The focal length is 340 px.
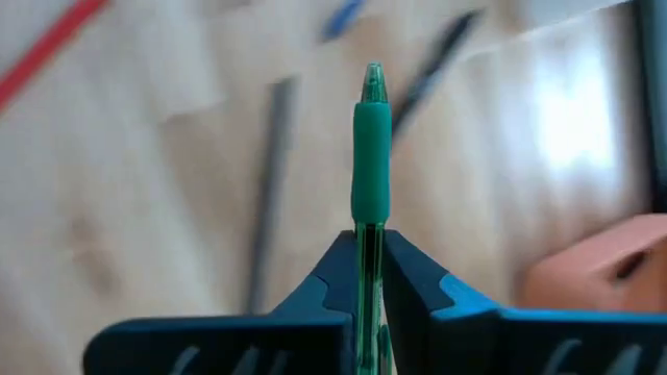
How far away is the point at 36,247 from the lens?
180mm

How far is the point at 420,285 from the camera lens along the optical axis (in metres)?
0.069

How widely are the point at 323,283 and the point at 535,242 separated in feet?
0.962

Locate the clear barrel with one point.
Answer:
[365, 231]

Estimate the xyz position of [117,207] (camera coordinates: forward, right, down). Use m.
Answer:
(0.191, -0.127, 0.011)

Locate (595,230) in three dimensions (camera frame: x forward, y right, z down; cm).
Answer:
(32.7, 24.9, 4.1)

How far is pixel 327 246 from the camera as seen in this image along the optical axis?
0.236m

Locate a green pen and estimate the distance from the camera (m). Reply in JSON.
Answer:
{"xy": [370, 156], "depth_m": 0.093}

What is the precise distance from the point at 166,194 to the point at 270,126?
7.4cm

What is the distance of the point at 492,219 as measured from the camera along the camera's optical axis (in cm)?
28.3

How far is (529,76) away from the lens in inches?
11.18

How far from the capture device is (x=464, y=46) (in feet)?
0.850

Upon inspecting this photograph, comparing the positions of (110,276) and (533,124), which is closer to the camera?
(110,276)

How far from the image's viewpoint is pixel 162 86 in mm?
193

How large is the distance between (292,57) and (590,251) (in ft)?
0.998

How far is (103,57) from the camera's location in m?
0.182

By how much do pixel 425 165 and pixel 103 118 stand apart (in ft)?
0.687

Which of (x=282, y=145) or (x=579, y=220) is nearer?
(x=282, y=145)
